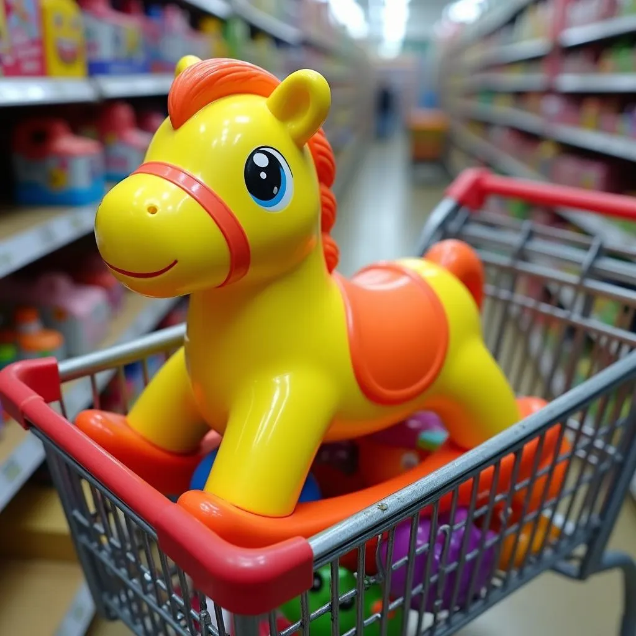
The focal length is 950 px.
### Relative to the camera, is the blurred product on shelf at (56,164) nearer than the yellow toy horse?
No.

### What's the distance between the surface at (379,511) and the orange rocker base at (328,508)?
16.7 cm.

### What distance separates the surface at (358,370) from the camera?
109.4 cm.

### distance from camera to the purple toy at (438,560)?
116.0 cm.

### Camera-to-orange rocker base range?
108.1 cm.

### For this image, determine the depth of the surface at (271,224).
99.2 cm.

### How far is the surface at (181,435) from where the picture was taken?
121.1 cm.

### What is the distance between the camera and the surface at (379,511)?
92.3 cm.

